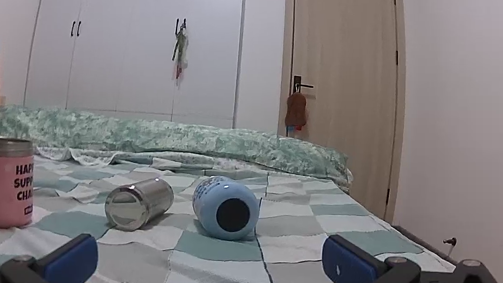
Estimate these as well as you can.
**Turning the photo upside down by spinning it 180 degrees, on which side would the steel cup @ x=138, y=204 appear, left or right?**
right

**To grab the blue cup @ x=227, y=209 from the side while staying clear of the steel cup @ x=138, y=204, approach from its right or left side, camera's view?**
right

